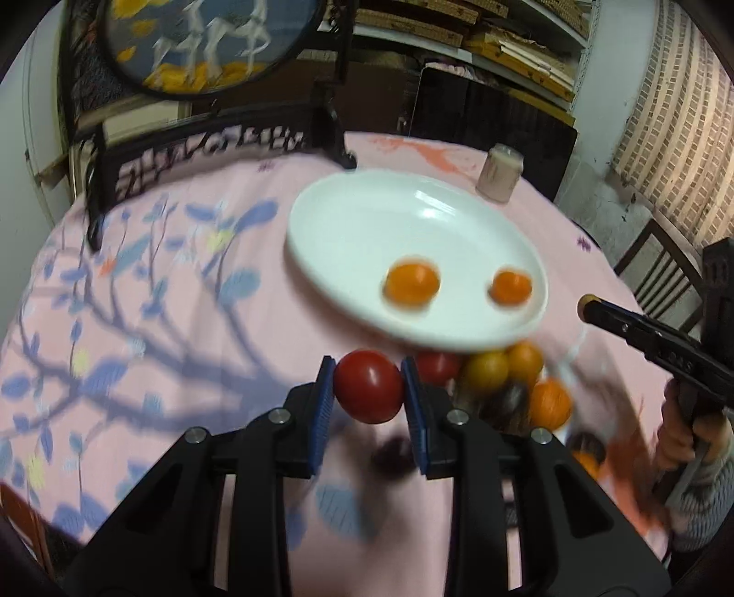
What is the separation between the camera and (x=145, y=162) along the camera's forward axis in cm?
25.1

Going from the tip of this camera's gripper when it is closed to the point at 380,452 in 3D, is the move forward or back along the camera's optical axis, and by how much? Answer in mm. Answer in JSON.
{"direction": "forward", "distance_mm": 19}

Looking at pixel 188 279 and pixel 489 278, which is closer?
pixel 188 279

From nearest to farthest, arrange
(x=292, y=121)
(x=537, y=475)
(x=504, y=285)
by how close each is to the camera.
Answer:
(x=537, y=475) → (x=504, y=285) → (x=292, y=121)

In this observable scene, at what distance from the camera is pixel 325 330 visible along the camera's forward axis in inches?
7.89

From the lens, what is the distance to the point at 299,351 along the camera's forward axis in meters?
0.185

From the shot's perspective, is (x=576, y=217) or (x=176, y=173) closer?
(x=176, y=173)

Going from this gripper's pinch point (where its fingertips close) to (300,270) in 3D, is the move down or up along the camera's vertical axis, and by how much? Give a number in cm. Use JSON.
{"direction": "up", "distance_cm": 5.3}

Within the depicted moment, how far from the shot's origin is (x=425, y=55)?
887 mm

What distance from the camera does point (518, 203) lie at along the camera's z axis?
44.2 cm

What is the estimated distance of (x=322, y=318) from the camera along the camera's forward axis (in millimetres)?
207

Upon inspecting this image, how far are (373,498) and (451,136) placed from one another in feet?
3.997

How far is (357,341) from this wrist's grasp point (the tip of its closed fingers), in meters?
0.069

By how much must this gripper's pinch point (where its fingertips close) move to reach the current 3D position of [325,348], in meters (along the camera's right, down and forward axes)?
(-0.029, 0.005, 0.060)

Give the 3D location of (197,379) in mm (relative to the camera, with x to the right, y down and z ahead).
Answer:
(-107, 55, 150)

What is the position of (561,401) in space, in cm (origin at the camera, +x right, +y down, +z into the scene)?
(13.8, 7.8, 15.5)

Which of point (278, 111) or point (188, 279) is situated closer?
point (188, 279)

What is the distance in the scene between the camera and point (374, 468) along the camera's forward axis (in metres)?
0.142

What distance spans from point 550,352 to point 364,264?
0.655ft

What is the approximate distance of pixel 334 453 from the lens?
0.145m

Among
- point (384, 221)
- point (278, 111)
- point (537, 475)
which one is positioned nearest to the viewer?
point (537, 475)

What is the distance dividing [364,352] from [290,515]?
0.105m

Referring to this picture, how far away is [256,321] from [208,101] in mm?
291

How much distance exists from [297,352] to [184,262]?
5.52 inches

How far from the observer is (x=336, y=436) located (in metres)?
0.152

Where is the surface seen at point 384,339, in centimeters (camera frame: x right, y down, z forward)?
(1.3, 3.5, 20.5)

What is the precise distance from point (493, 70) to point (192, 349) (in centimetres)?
144.6
